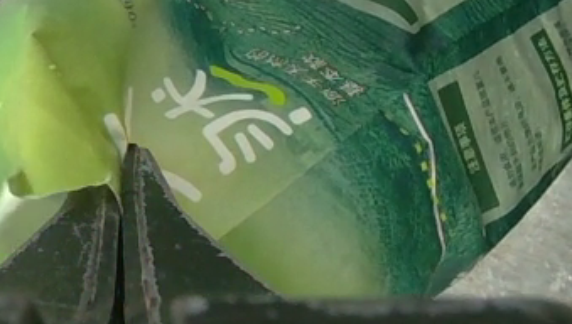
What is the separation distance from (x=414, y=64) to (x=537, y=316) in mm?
148

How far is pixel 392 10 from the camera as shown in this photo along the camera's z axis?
0.19 meters

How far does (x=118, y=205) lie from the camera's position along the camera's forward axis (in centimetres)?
11.0

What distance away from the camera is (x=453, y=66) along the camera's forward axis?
0.19 metres

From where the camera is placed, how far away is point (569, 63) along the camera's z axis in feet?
0.74

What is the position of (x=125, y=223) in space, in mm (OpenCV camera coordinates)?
(-23, 9, 104)

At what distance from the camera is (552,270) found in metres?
0.31

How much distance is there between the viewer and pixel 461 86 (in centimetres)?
18.8

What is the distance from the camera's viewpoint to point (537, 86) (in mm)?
210

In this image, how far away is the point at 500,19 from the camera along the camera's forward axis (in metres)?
0.21

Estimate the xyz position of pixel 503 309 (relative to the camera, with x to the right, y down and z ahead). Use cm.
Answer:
(1.0, 0.7, 3.8)

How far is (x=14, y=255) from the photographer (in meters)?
0.09

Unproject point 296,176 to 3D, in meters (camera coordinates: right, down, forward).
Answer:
(0.001, 0.003, 0.159)
